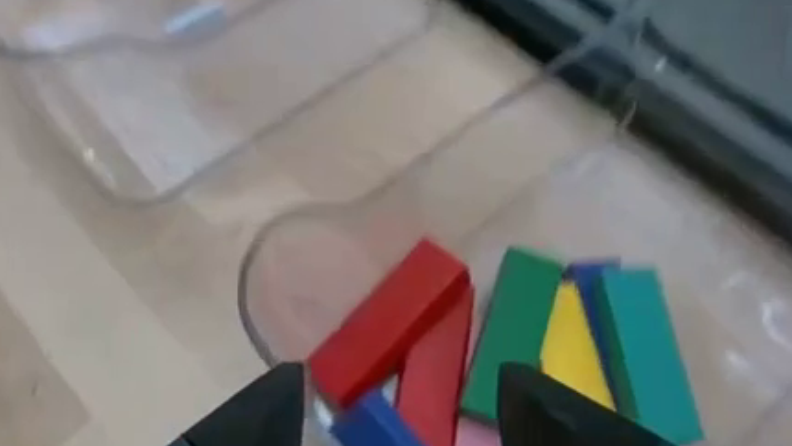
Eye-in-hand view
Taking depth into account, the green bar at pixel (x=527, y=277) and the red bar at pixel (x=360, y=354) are 78 mm apart.
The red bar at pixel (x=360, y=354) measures 26 mm across.
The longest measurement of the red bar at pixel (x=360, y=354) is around 77 mm.
